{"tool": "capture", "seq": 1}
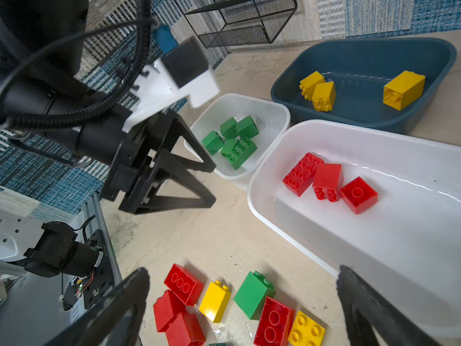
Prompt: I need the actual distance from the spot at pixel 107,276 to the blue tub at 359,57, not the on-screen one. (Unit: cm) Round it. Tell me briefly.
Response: Estimated: 66 centimeters.

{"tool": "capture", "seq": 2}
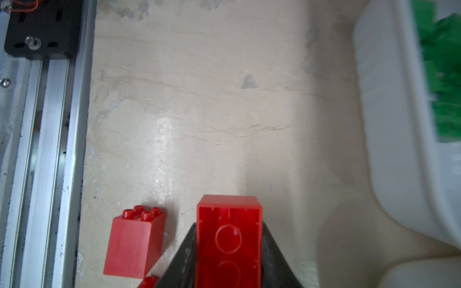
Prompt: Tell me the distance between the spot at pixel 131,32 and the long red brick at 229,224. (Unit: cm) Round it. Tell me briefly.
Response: I get 23 centimeters.

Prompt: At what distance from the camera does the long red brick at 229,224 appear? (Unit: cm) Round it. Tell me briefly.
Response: 8 centimeters, roughly.

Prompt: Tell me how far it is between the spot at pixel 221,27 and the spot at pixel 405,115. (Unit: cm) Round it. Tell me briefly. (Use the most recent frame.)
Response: The distance is about 19 centimeters.

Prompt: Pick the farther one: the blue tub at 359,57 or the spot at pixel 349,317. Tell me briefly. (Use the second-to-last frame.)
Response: The blue tub at 359,57 is further.

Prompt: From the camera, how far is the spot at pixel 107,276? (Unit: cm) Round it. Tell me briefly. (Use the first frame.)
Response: It's roughly 45 centimeters from the lens.

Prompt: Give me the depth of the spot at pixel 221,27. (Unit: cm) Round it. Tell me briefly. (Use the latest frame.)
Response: It's 19 centimeters away.

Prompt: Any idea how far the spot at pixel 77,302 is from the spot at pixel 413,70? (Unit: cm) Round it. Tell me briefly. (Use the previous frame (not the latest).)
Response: approx 78 centimeters

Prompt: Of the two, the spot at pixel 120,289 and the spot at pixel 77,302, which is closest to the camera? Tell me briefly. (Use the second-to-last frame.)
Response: the spot at pixel 120,289

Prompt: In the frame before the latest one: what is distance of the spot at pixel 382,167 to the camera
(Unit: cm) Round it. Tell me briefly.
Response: Approximately 25 centimeters.

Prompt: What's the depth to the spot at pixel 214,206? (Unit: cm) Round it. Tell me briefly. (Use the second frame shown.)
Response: Roughly 8 centimeters.

